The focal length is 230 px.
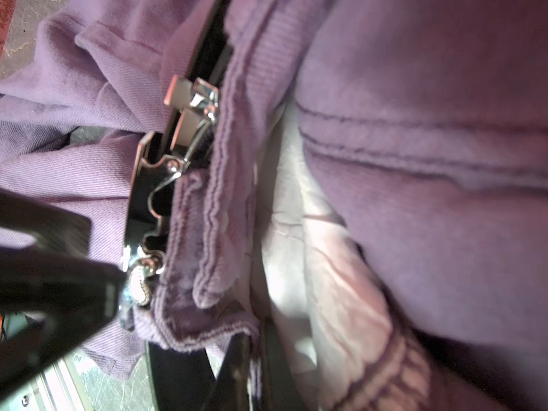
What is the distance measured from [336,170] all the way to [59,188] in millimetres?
174

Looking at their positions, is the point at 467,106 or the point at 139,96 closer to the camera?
the point at 467,106

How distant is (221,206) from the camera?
2.69 inches

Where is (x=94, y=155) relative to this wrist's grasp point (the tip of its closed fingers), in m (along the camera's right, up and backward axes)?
(-0.102, 0.078, -0.035)

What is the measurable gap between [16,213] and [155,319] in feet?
0.186

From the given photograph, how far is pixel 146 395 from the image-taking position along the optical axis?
0.548 feet

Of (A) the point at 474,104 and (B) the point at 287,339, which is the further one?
(B) the point at 287,339

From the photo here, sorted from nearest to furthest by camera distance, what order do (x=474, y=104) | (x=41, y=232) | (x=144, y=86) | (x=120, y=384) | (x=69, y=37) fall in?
(x=474, y=104)
(x=41, y=232)
(x=144, y=86)
(x=69, y=37)
(x=120, y=384)

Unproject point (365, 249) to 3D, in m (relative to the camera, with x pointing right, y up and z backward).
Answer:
(0.024, -0.011, -0.065)

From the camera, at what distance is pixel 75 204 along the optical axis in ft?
0.438

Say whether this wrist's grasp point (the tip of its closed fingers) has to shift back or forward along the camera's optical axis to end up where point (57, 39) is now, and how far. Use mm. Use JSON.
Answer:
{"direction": "forward", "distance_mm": 45}

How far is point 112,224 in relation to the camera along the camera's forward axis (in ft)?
0.432

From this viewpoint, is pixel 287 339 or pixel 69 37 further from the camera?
pixel 69 37

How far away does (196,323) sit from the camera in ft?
0.261

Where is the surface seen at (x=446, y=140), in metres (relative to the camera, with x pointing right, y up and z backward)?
(0.037, 0.013, -0.053)

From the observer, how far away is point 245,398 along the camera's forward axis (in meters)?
0.063

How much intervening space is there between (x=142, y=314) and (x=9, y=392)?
0.034m

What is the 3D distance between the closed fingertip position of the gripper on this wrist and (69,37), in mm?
212

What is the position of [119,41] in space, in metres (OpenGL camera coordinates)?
(-0.093, 0.091, -0.128)

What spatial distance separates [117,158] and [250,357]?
12.8cm

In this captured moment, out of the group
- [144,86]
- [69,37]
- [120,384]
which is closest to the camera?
[144,86]

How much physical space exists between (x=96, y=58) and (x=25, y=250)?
13.4 centimetres

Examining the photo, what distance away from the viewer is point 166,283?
0.072 meters

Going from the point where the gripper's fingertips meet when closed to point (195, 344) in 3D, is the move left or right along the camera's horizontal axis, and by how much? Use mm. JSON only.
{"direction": "left", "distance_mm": 20}

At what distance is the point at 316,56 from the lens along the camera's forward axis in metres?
0.058

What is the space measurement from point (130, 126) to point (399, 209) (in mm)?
155

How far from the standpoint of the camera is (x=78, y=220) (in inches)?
3.31
